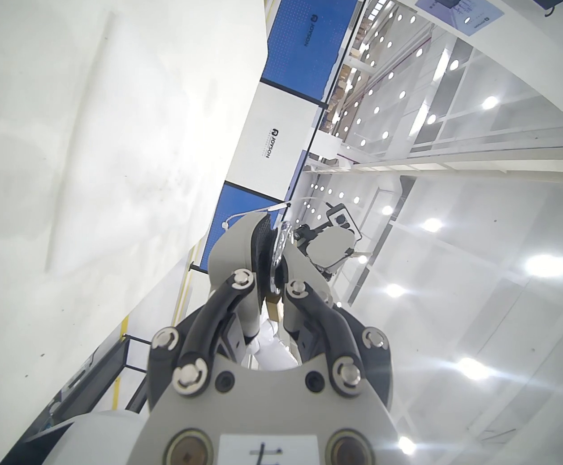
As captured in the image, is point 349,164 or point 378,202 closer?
point 378,202

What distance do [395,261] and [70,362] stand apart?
186.57 inches

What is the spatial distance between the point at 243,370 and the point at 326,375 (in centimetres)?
2.4

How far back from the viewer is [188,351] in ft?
0.208

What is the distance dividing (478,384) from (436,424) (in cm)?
92.7

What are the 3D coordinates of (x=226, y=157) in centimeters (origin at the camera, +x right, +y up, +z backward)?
(-15.4, 20.8, -58.9)

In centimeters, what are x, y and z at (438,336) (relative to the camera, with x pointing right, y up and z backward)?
(237.5, -157.4, -316.4)

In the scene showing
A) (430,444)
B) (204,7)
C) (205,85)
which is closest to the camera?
(204,7)

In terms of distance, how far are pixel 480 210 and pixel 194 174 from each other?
405.4cm

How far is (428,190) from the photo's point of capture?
3925 millimetres

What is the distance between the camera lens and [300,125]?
2.733 meters

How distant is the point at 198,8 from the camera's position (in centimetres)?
20.5

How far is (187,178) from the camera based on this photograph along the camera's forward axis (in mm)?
368

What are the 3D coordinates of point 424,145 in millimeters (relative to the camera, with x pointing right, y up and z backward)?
(2668, 1620, -3975)

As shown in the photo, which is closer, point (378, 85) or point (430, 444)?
point (430, 444)

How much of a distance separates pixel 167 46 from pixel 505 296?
384.7 centimetres

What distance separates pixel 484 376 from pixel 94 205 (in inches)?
158.56

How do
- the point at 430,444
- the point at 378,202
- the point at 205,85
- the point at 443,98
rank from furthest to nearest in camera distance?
the point at 378,202, the point at 443,98, the point at 430,444, the point at 205,85

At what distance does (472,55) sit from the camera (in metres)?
3.296

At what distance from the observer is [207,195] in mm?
553

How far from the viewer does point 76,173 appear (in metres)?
0.148

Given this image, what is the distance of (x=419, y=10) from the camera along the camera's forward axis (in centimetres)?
234.4

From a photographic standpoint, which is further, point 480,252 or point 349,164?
point 349,164
